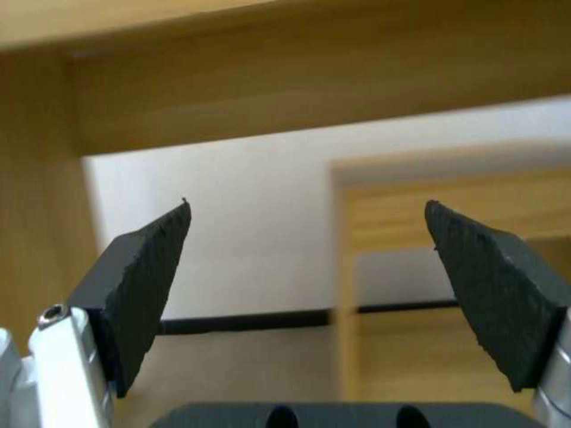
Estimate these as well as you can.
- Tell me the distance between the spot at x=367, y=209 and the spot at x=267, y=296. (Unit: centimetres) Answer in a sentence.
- The actual distance between the spot at x=367, y=209 and the spot at x=267, y=296 is close to 62.5 cm.
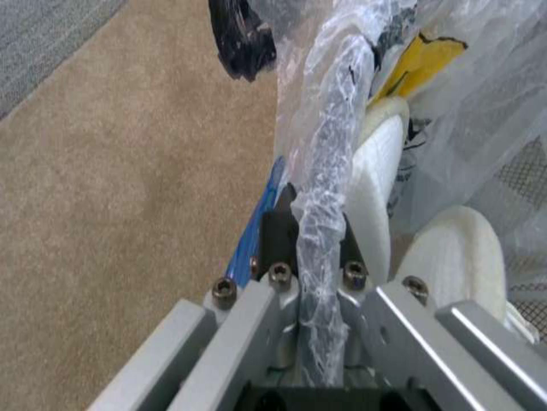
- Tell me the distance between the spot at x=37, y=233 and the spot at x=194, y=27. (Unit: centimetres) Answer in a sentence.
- The actual distance between the spot at x=37, y=233 and the spot at x=194, y=27 is close to 42.7 cm.
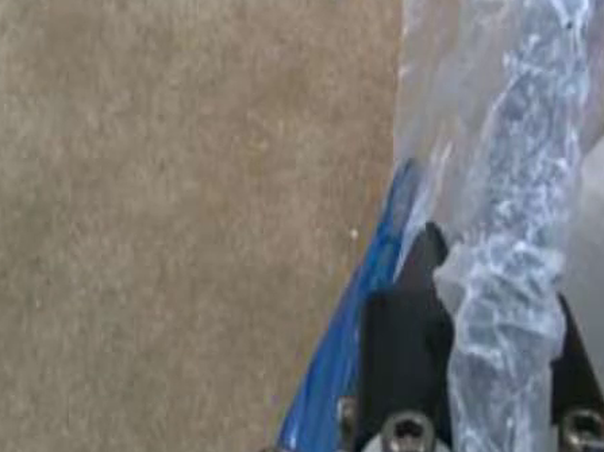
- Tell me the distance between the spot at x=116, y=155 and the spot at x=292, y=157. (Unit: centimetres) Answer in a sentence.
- The actual distance between the spot at x=116, y=155 and the spot at x=292, y=157 is close to 13.5 cm.
